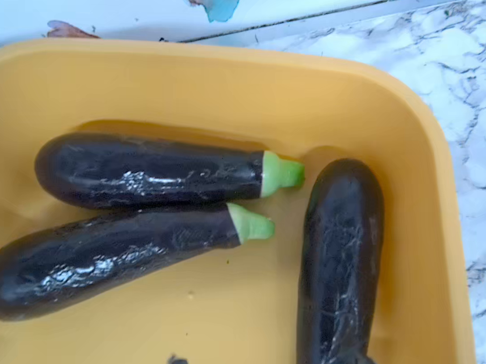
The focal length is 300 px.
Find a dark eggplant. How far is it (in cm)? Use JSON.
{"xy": [343, 224], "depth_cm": 15.9}
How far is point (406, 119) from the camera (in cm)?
15.7
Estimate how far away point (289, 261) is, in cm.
18.8
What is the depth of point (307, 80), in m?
0.159
